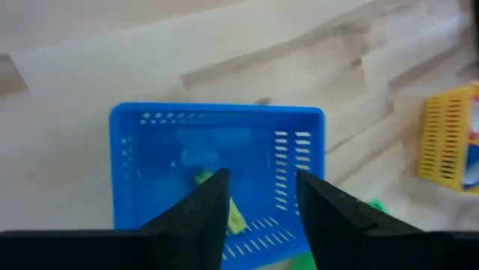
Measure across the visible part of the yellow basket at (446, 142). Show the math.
Actual size ~ 14.2 cm
Opposite edges: (448, 91), (448, 187)
Size in pixels = 187 - 91 = 96 px
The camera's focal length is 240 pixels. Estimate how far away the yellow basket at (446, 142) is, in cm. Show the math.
Depth = focal length * actual size / size in pixels = 240 * 14.2 / 96 = 35.5 cm
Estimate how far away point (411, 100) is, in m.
0.371
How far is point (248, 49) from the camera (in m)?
0.234
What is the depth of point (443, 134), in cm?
35.5
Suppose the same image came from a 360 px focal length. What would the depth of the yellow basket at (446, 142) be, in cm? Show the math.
Depth = focal length * actual size / size in pixels = 360 * 14.2 / 96 = 53.2 cm
